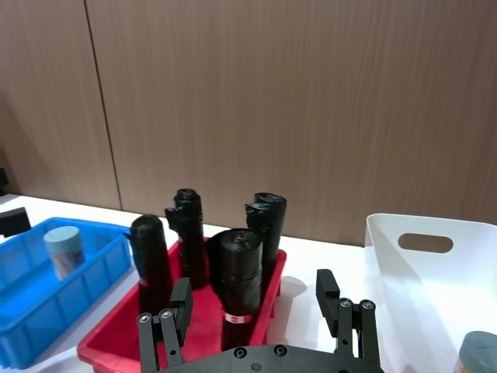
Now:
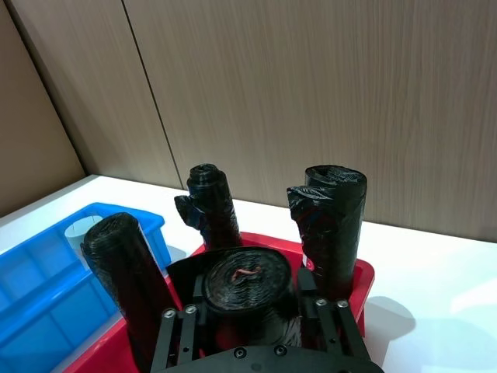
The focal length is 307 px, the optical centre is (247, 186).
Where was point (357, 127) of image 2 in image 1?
[271, 171]
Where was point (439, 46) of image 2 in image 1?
[317, 131]
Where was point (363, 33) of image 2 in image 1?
[278, 116]
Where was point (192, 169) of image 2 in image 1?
[176, 191]
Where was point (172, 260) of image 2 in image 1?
[130, 264]
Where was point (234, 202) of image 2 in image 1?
hidden
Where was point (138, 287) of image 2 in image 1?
[159, 261]
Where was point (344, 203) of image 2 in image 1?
[276, 212]
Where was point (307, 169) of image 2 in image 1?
[255, 194]
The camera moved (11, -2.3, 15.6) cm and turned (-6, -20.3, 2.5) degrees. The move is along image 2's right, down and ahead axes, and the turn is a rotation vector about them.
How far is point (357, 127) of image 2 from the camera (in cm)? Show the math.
Match in image 1: (271, 171)
Lens distortion: small
With the camera's turn undone = (271, 171) rotated by (6, 20.3, -2.5) degrees = (388, 131)
Disparity in x = 388 - 357 = 31 px
Pixels from centre = 388 - 247 = 141 px
Depth = (focal length × move right - pixels from centre × move ahead) / disparity = (307 × 11 - 141 × 15.6) / 31 = (3377 - 2199.6) / 31 = 1177.4 / 31 = 38.0 cm
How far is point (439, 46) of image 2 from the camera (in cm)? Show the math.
Match in image 1: (317, 131)
Lens distortion: small
With the camera's turn undone = (317, 131) rotated by (6, 20.3, -2.5) degrees = (448, 78)
Disparity in y = 78 - 46 = 32 px
Pixels from centre = 78 - 186 = -108 px
Depth = (focal length × move down - pixels from centre × move ahead) / disparity = (307 × (-2.3) - (-108) × 15.6) / 32 = (-706.1 - (-1684.8)) / 32 = 978.7 / 32 = 30.6 cm
